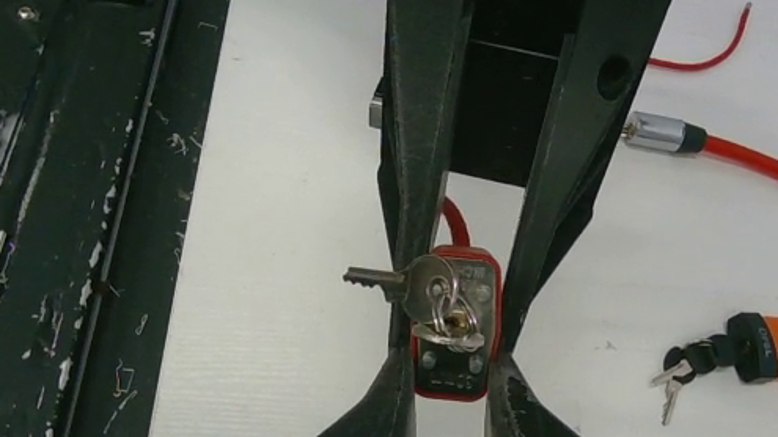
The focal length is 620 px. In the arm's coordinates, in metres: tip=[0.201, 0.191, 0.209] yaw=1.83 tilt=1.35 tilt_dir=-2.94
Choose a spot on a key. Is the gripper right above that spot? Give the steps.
Key: pixel (428, 277)
Going straight down, the gripper lands at: (453, 368)
Gap right in the picture ~ -0.011 m
Gap up in the picture ~ 0.012 m
Picture right, in the arm's axes = (cos(yaw), sin(yaw)) = (cos(1.83), sin(1.83)) = (-0.256, 0.967)
Picture up, in the arm's axes = (-sin(yaw), cos(yaw)) = (-0.967, -0.256)
Move = gap right * picture right + gap up * picture up = -0.011 * (-0.256, 0.967) + 0.012 * (-0.967, -0.256) = (-0.009, -0.014) m
Target = tip + move = (0.201, 0.191) + (-0.009, -0.014) = (0.192, 0.177) m
Distance to move = sqrt((-0.009)**2 + (-0.014)**2) = 0.017 m
Lined up (within 0.02 m)? 0.017 < 0.02, so yes
